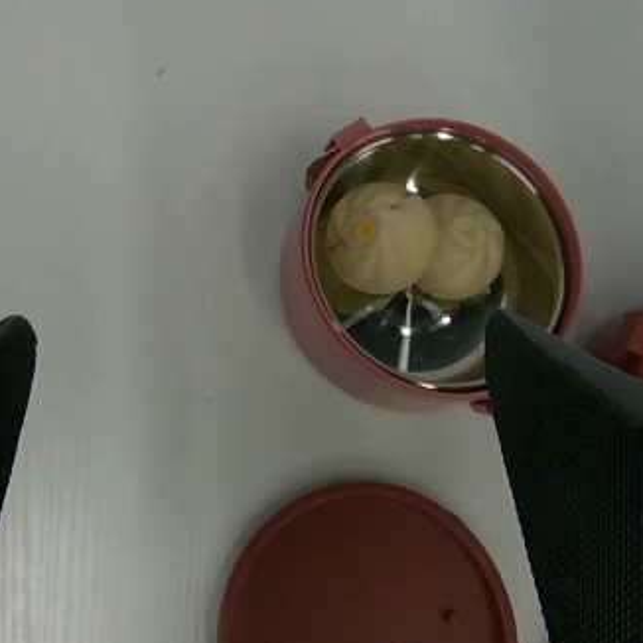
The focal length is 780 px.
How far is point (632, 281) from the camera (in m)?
0.46
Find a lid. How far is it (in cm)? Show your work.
Pixel: (363, 596)
Opposite edges: (225, 593), (503, 593)
Size in pixels = 503 - 225 = 278 px
True size ≈ 13.9 cm
Distance = focal length * true size / size in pixels = 780 * 13.9 / 278 = 39.0 cm
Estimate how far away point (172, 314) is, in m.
0.41
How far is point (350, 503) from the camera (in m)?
0.39
